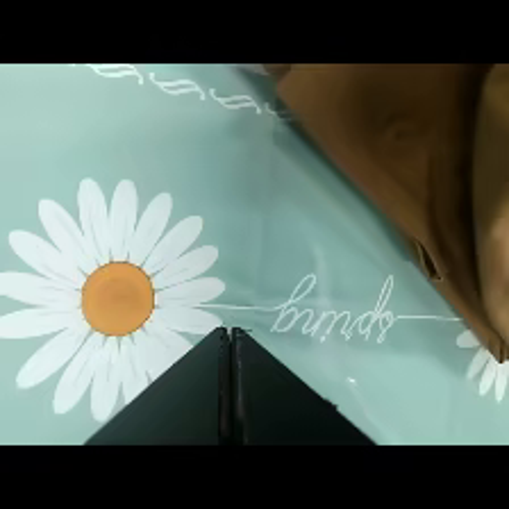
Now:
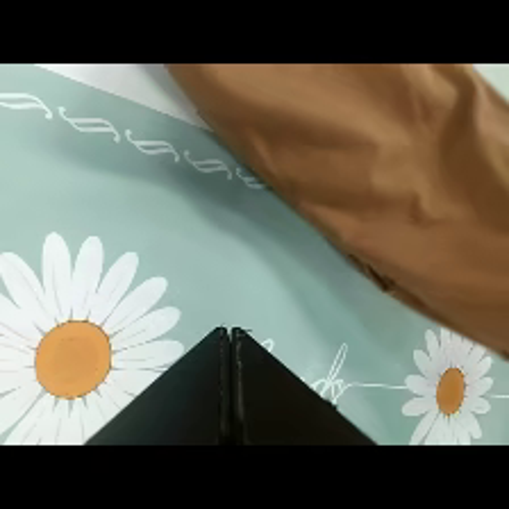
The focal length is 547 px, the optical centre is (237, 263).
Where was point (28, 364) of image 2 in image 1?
[75, 305]
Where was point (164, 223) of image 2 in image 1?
[195, 163]
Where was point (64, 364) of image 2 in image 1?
[109, 304]
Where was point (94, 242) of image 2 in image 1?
[127, 185]
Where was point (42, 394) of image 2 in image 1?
[90, 332]
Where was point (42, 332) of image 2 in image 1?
[85, 274]
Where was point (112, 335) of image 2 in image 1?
[153, 274]
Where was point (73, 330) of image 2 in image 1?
[115, 271]
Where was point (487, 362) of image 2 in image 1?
out of view
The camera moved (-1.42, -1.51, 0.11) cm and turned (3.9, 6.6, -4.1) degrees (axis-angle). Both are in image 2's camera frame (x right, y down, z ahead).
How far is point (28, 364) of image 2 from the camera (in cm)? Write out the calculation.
In image 1: (75, 305)
Lens distortion: small
Without the rotation = (75, 305) rotated by (-3.9, -6.6, 4.1) degrees = (-2, 331)
Shift in y = 331 − 364 = -33 px
Pixels from centre = 331 − 263 = 68 px
Depth = (focal length × move down − pixels from centre × move ahead) ÷ shift = (547 × (-1.51) − 68 × 0.11) ÷ (-33) = (-825.97 − 7.48) ÷ (-33) = -833.45 ÷ (-33) = 25.3 cm
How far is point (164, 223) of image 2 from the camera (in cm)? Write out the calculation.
In image 1: (195, 163)
Lens distortion: small
Without the rotation = (195, 163) rotated by (-3.9, -6.6, 4.1) degrees = (138, 195)
Shift in y = 195 − 223 = -28 px
Pixels from centre = 195 − 263 = -68 px
Depth = (focal length × move down − pixels from centre × move ahead) ÷ shift = (547 × (-1.51) − (-68) × 0.11) ÷ (-28) = (-825.97 − (-7.48)) ÷ (-28) = -818.49 ÷ (-28) = 29.2 cm
